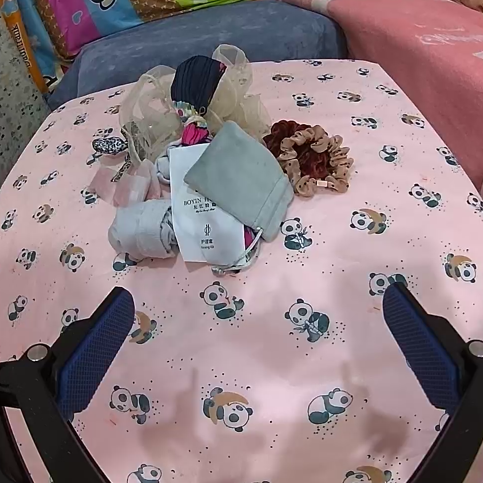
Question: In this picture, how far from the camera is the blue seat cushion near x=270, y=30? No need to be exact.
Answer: Around 72 cm.

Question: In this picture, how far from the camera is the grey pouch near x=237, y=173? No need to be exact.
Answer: Around 27 cm.

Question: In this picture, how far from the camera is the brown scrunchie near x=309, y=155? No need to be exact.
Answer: Around 31 cm.

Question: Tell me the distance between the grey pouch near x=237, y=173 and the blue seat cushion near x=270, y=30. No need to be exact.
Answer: Around 62 cm.

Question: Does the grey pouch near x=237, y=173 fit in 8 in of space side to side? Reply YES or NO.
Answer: YES.

